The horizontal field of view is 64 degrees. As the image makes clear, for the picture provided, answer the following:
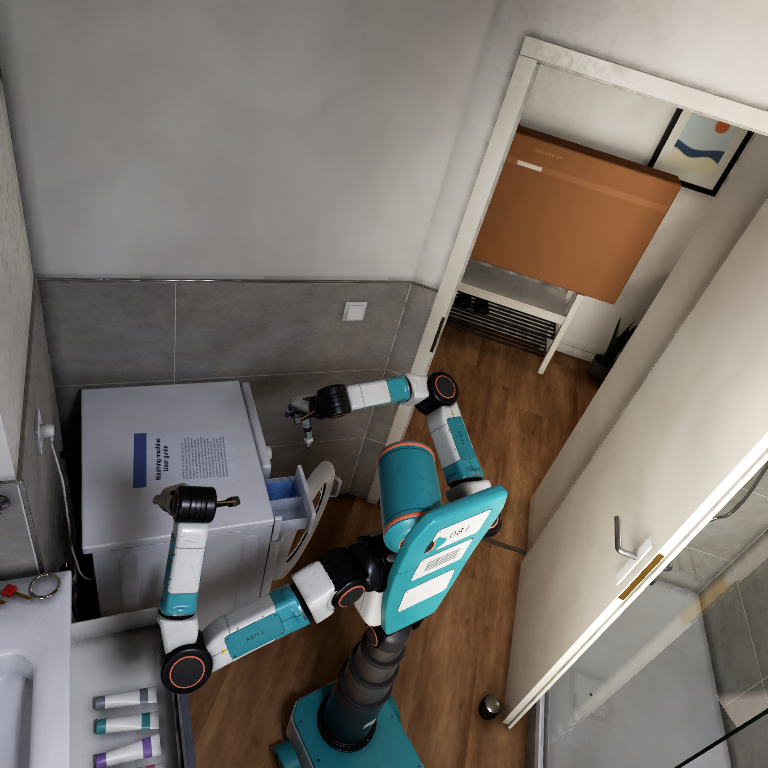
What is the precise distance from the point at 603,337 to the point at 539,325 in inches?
20.71

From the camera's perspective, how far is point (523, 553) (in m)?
2.95

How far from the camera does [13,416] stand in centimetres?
126.2

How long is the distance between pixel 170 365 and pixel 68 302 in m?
0.39

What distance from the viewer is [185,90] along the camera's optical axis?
1535mm

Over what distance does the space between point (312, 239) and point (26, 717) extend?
1.43 metres

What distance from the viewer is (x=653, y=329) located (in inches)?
90.70

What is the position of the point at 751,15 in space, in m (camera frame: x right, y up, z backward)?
(0.914, 0.916, -1.533)

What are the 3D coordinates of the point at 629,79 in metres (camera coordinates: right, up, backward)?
(0.661, 0.820, -1.661)

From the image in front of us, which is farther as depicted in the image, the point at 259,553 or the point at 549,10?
the point at 259,553

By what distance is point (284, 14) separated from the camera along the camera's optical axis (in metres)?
1.49

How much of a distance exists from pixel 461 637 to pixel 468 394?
1.56 m

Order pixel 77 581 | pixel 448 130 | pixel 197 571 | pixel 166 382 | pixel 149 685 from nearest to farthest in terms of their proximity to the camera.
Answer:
pixel 197 571 < pixel 149 685 < pixel 448 130 < pixel 166 382 < pixel 77 581

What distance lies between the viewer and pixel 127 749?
1.44 metres

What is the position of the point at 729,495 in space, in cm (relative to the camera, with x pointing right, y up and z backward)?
(78.9, -25.5, -140.9)

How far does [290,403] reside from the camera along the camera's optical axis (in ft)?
5.22

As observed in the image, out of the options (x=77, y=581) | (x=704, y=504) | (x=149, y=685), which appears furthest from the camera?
(x=77, y=581)

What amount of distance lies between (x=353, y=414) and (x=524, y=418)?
148.7 cm

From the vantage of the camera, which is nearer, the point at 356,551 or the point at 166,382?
the point at 356,551

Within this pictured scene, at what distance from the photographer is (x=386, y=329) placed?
2.31 m

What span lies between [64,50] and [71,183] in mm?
321

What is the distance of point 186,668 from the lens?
1.18 m

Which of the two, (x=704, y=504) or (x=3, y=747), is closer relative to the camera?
(x=3, y=747)
